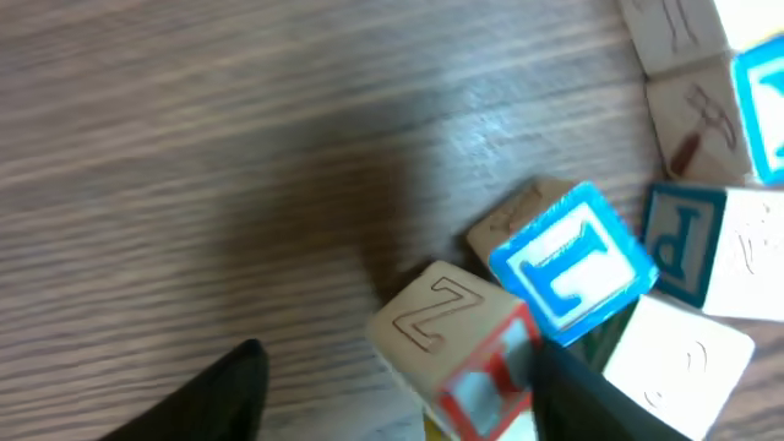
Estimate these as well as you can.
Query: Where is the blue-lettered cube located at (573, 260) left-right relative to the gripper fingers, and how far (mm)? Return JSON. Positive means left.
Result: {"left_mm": -42}
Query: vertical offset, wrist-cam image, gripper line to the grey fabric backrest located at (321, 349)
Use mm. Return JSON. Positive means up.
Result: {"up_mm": null}
